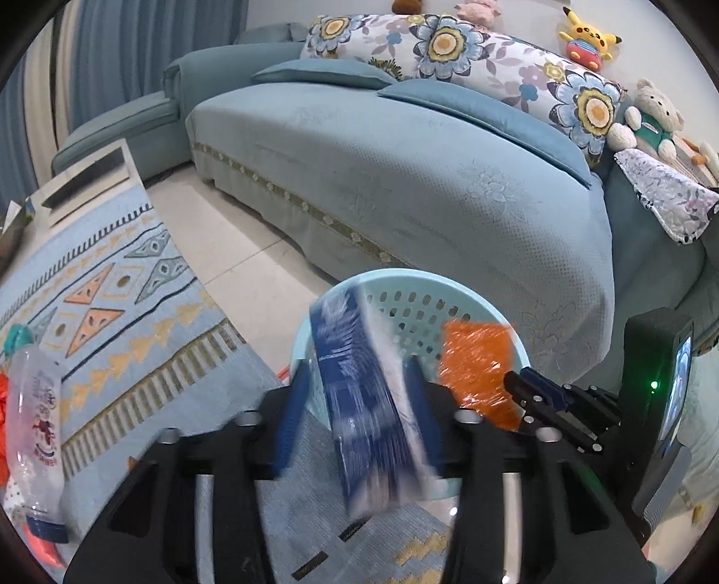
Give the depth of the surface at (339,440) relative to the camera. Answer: 4.4 in, roughly.
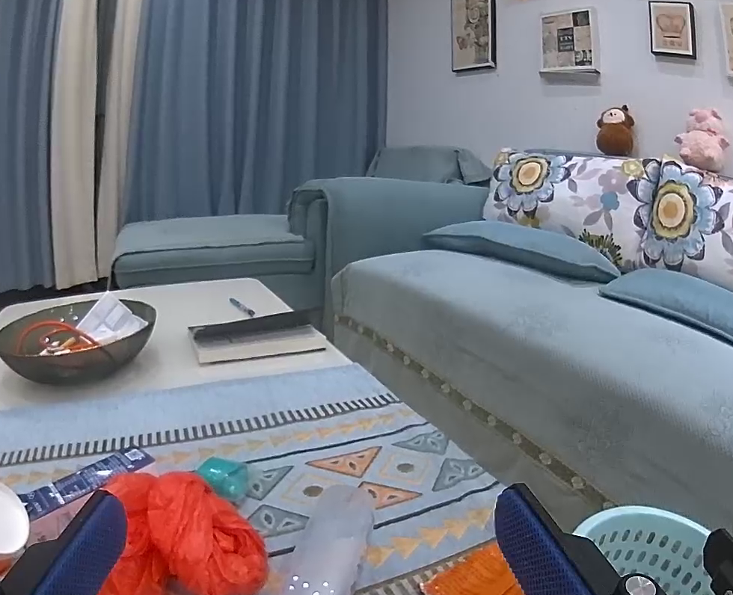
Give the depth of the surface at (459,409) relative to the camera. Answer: 40.6 in, roughly.
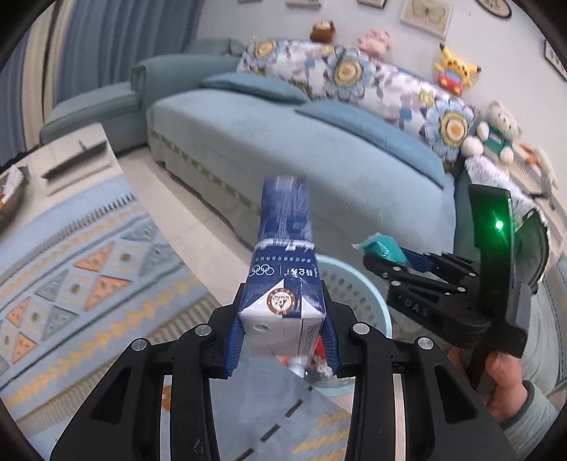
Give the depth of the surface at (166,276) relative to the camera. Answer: 10.1 in, roughly.
